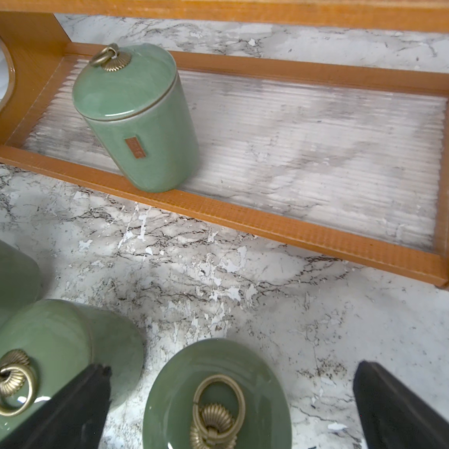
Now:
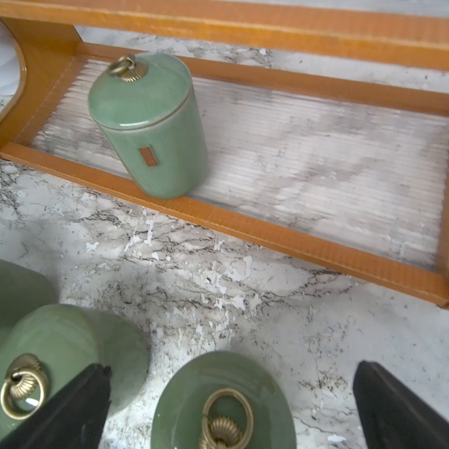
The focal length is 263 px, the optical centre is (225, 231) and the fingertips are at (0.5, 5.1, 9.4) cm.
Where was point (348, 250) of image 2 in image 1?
[342, 234]
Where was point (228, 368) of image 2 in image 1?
[222, 356]
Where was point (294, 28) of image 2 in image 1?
out of view
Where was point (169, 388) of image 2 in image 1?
[160, 378]
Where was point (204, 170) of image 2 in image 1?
[195, 162]
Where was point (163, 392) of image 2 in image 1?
[154, 383]
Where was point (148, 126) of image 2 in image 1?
[133, 115]
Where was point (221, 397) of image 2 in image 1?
[212, 384]
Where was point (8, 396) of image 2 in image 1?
out of view
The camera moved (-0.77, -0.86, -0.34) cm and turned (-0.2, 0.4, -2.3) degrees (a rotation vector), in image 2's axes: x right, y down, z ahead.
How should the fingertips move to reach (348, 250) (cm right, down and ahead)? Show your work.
Same point in image 1: (342, 234)
Lens distortion: small, but non-square pixels can throw off triangulation
Depth ≈ 21.0 cm
Right of the camera = (x − centre x) × depth ÷ focal length = (348 − 225) × 21.0 ÷ 263 = 9.8 cm
Down from the camera = (y − centre y) × depth ÷ focal length = (250 − 231) × 21.0 ÷ 263 = 1.5 cm
Offset = (right, down, depth) − fingertips = (9.8, 1.5, 21.0) − (0.5, 5.1, 9.4) = (9.3, -3.6, 11.6) cm
If I closed now, would that point be between the fingertips? no
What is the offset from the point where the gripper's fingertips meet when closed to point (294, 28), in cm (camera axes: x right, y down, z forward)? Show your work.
Same point in image 1: out of view, so can't triangulate
Depth ≈ 11.1 cm
Right of the camera ≈ 2.9 cm
Down from the camera ≈ -8.0 cm
Offset = (right, down, depth) − fingertips = (2.9, -8.0, 11.1) − (0.5, 5.1, 9.4) = (2.4, -13.1, 1.7) cm
If I closed now, would that point be between the fingertips? no
